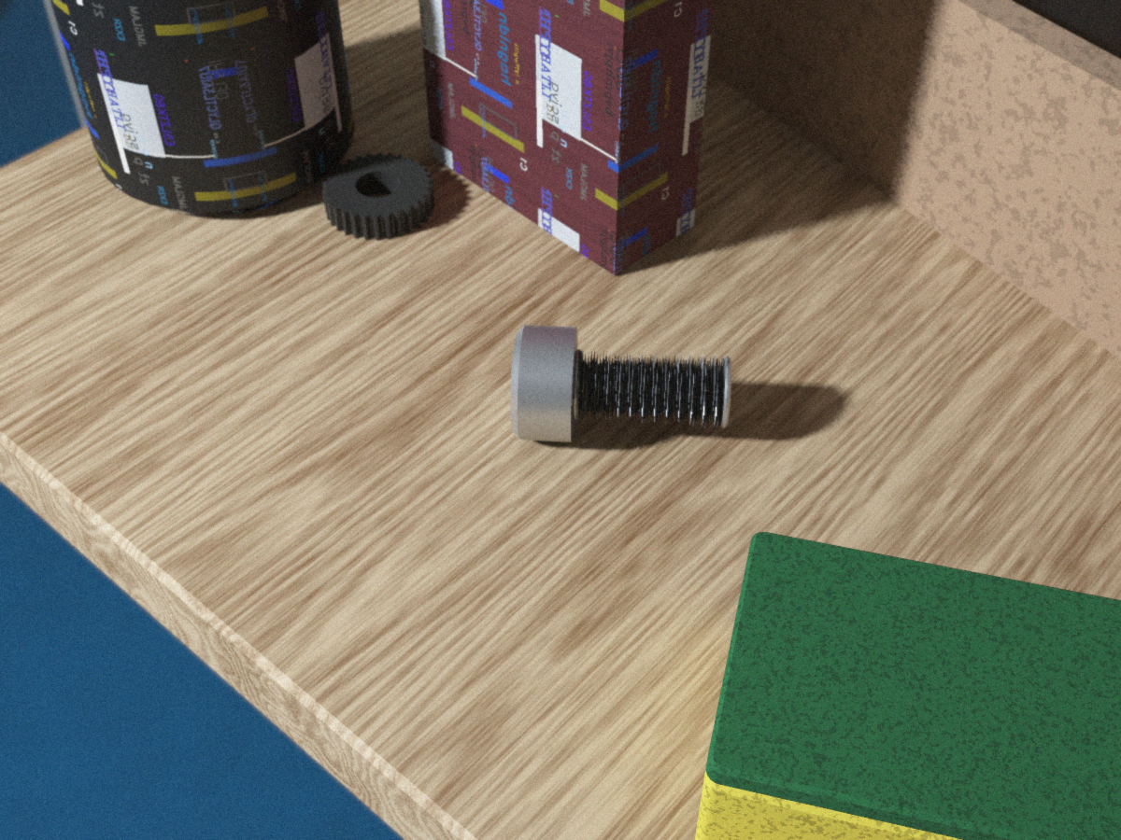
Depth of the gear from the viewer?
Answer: 0.422 m
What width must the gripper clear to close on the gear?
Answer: 0.035 m
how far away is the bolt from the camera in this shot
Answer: 0.351 m
